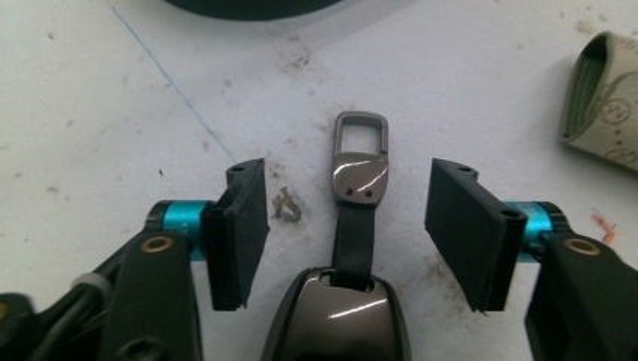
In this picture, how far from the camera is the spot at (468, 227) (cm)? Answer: About 7.7 cm.
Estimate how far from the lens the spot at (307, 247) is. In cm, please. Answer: About 11.6 cm.
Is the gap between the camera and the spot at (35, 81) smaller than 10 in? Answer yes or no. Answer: Yes.
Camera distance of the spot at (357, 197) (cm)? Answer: About 11.5 cm.
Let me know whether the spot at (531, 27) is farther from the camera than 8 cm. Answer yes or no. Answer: Yes.
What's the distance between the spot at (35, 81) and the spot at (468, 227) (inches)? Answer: About 7.5 in.
